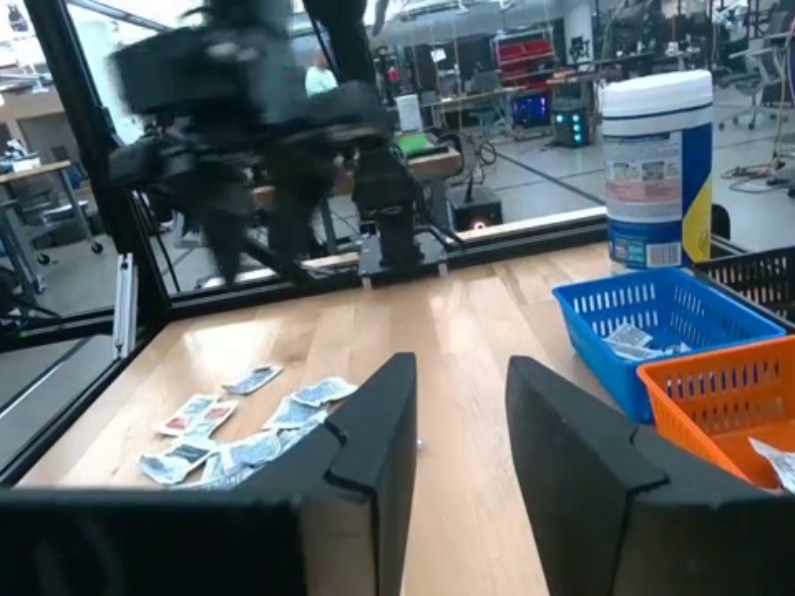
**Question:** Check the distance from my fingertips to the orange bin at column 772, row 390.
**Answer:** 13.7 in

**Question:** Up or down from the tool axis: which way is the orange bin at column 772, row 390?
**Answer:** down

